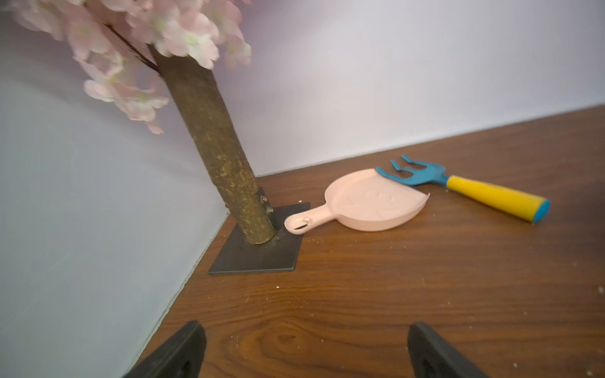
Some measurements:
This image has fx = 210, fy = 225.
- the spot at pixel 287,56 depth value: 44.1 centimetres.
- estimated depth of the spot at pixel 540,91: 39.8 centimetres.
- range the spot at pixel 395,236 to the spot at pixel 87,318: 39.3 centimetres.
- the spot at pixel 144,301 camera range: 31.3 centimetres.
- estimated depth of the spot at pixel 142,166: 33.6 centimetres.
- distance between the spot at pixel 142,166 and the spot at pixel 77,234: 12.2 centimetres.
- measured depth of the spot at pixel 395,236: 27.9 centimetres.
